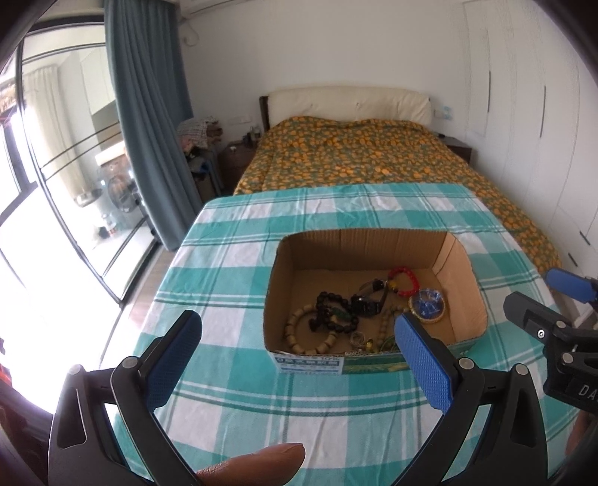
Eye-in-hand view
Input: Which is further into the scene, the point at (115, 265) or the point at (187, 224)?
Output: point at (187, 224)
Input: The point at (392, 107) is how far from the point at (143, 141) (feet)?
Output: 7.2
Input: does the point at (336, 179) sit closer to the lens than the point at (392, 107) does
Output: yes
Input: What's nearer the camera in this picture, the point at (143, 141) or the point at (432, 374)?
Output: point at (432, 374)
